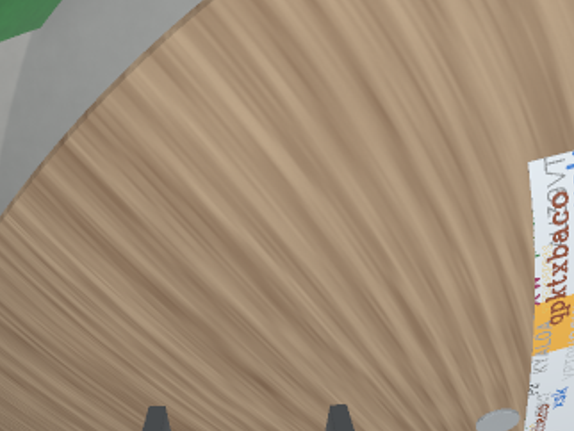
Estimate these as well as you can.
- Quick one: depth of the coin at pixel x=498, y=421?
a: 29 centimeters
b: 17 centimeters
- b
- How far is the coin at pixel x=498, y=421 from point x=237, y=89?
a: 5 centimeters
b: 19 centimeters
c: 35 centimeters
d: 10 centimeters
- b
- I need to know if point x=237, y=89 is closer than 20 centimeters to the camera.
a: Yes
b: No
- a
- Estimate the true distance between point x=295, y=15 and point x=530, y=410.
a: 10 centimeters
b: 20 centimeters
- b
